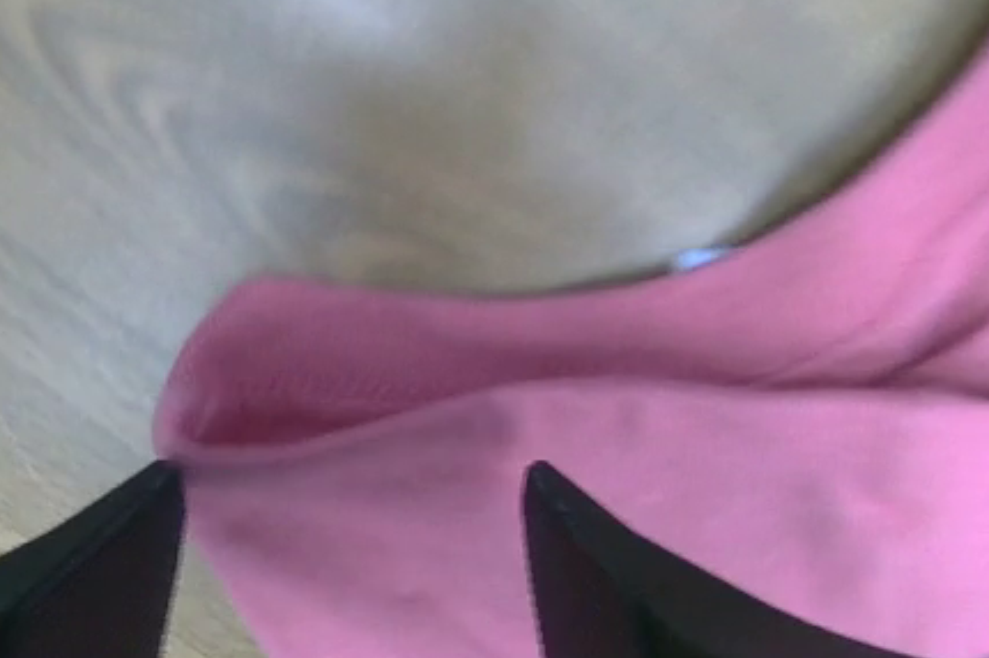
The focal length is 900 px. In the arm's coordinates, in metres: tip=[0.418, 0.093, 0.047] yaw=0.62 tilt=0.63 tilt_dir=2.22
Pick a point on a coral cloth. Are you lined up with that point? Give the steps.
Coral cloth: pixel (856, 415)
Spot straight below the gripper: (354, 440)
Gap right in the picture ≈ 0.096 m
Gap up in the picture ≈ 0.004 m
Picture right, in the arm's axes = (cos(yaw), sin(yaw)) = (cos(0.62), sin(0.62)) = (0.814, 0.581)
Picture up, in the arm's axes = (-sin(yaw), cos(yaw)) = (-0.581, 0.814)
Move = gap right × picture right + gap up × picture up = 0.096 × (0.814, 0.581) + 0.004 × (-0.581, 0.814) = (0.076, 0.059) m
Goal = tip + move = (0.418, 0.093) + (0.076, 0.059) = (0.494, 0.152) m
Distance to move = √(0.076² + 0.059²) = 0.096 m
Lined up (within 0.02 m)? 0.096 ≥ 0.02, so no
